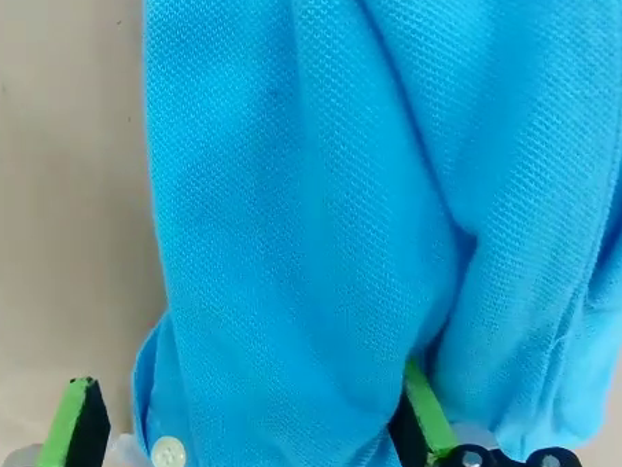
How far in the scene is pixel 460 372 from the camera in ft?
0.377

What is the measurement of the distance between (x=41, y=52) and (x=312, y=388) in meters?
0.108

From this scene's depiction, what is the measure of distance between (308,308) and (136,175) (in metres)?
0.060

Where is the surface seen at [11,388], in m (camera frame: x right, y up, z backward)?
(-0.115, -0.059, -0.162)

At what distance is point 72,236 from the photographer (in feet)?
0.441

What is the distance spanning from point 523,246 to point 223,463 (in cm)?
8.8

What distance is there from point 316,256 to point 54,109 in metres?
0.081

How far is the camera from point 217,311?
0.103 m

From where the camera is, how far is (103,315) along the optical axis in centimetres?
14.7

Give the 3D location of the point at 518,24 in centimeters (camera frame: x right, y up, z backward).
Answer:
(3.8, 3.8, -7.9)

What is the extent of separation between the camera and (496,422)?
0.395ft

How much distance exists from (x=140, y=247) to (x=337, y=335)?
0.216 ft

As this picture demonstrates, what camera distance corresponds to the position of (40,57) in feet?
0.365

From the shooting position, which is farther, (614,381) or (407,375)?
(614,381)

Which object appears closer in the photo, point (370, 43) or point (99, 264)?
point (370, 43)

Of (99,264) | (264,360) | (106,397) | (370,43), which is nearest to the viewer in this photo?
(370,43)

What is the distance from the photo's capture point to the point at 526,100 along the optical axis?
0.081 metres

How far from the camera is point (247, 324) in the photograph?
104 mm

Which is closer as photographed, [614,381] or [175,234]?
[175,234]

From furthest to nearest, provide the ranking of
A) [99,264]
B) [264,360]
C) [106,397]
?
1. [106,397]
2. [99,264]
3. [264,360]

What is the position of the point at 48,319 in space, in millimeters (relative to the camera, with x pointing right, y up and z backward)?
(-86, -28, -148)

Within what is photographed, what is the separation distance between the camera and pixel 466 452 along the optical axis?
0.094 m

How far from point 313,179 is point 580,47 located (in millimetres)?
55
